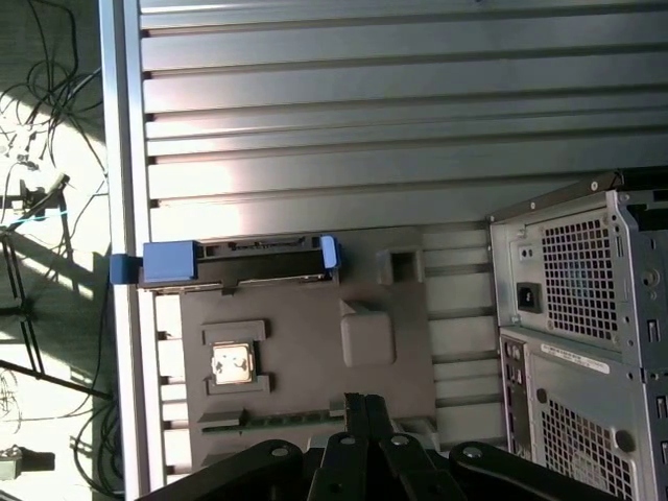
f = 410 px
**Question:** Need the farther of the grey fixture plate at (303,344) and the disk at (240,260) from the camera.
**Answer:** The grey fixture plate.

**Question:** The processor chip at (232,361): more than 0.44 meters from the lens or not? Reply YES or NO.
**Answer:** NO.

